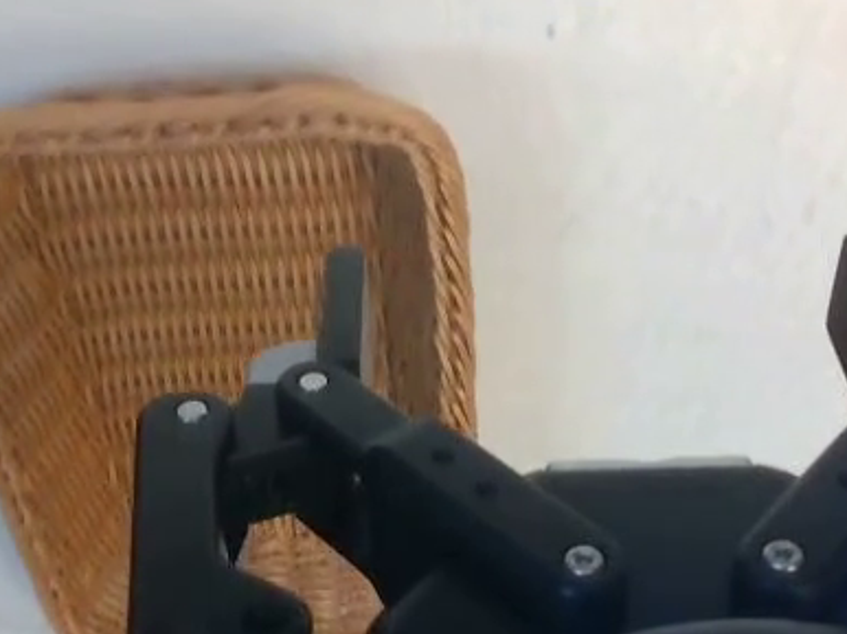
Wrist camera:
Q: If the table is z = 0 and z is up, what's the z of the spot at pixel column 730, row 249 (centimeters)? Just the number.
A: 0.0
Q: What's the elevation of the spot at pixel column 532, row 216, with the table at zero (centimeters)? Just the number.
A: 0.0
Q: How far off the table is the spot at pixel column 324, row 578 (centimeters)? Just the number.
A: 2.8
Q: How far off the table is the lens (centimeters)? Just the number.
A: 45.6
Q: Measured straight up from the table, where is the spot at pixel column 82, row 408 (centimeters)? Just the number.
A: 1.7
